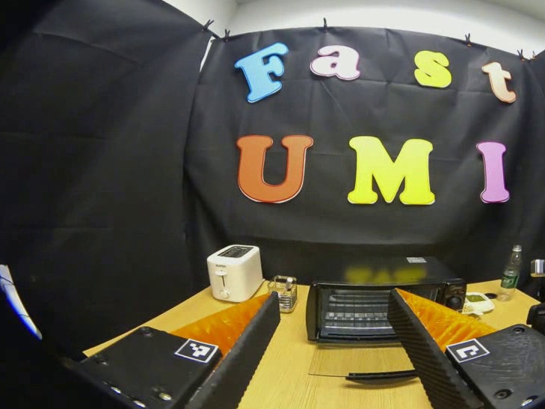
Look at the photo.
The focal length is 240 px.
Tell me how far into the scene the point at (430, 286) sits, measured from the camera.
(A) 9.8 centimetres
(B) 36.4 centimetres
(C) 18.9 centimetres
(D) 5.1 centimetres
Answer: B
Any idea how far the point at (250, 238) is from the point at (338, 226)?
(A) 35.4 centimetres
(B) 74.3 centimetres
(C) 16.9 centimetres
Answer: A
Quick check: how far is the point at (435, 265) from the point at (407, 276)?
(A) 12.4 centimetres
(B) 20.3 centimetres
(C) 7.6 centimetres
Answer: A
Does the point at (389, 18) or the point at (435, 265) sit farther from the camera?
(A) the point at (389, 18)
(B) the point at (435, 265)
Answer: A
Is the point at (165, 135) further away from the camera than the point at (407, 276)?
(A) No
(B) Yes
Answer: B
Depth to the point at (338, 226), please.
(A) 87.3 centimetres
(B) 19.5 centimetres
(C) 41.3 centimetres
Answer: A
